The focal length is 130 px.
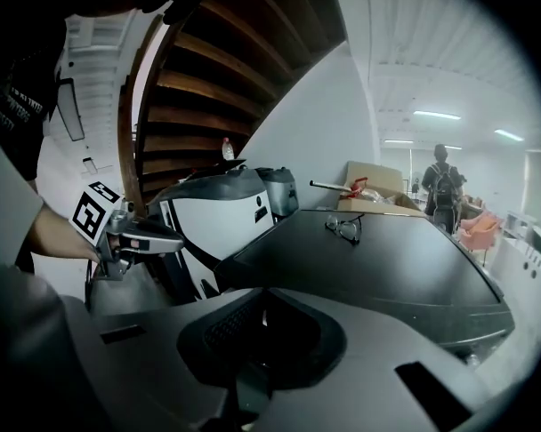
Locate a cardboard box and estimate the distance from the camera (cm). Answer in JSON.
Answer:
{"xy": [375, 183], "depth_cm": 106.2}

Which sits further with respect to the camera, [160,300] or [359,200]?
[160,300]

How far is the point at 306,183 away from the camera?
151.8 cm

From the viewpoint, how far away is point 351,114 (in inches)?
41.72

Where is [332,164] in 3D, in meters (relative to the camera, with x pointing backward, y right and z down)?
(-1.328, 0.663, -0.552)

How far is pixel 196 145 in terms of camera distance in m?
1.194

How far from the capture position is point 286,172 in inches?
47.96

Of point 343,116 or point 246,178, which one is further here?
point 343,116

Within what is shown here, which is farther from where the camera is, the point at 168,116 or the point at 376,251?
the point at 168,116

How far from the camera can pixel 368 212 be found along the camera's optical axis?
1.632 feet

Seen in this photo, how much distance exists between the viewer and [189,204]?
473mm

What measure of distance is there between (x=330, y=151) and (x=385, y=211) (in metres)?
0.963

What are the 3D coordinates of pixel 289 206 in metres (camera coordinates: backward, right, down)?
(-1.254, 0.180, -0.088)

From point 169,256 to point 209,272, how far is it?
0.244 metres

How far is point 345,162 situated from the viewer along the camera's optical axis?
1.260 meters

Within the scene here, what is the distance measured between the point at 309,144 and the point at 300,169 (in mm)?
295

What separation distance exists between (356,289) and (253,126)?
1825 millimetres

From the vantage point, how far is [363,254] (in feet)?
0.847
